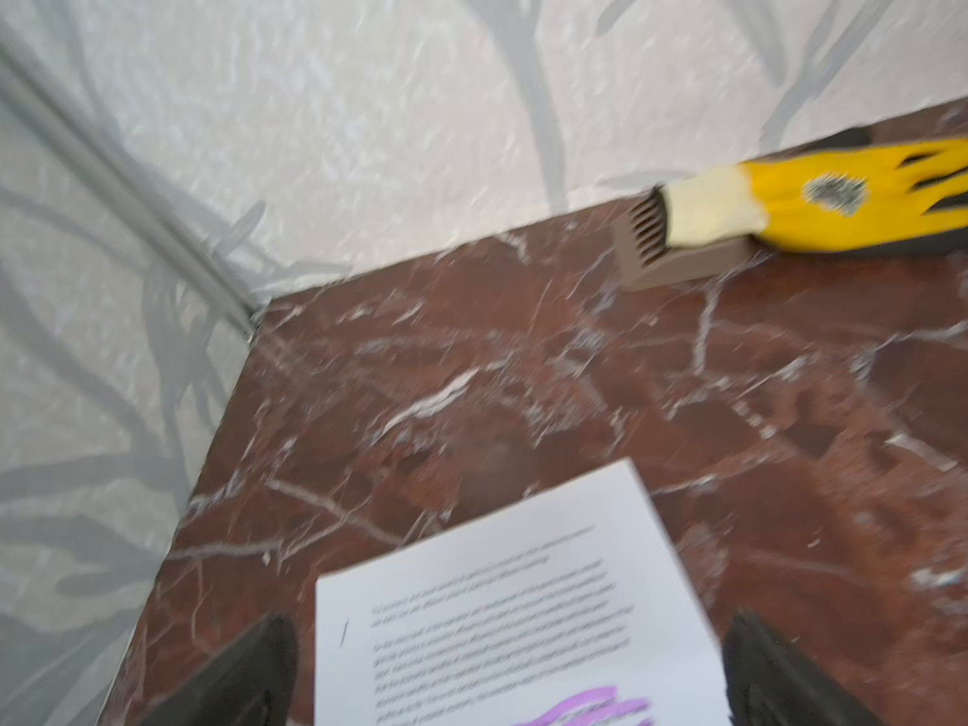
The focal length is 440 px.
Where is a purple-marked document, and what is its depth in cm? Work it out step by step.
Position in the image: (519, 653)
Endpoints: (316, 619), (706, 619)
Size in the image = 706 − 316 = 390 px
True size ≈ 22.7 cm
Depth = focal length × true size / size in the image = 440 × 22.7 / 390 = 25.6 cm
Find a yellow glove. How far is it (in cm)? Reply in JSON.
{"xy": [934, 196], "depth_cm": 29.2}
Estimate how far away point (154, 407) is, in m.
0.423
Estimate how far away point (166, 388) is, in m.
0.439
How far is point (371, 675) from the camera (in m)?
0.248
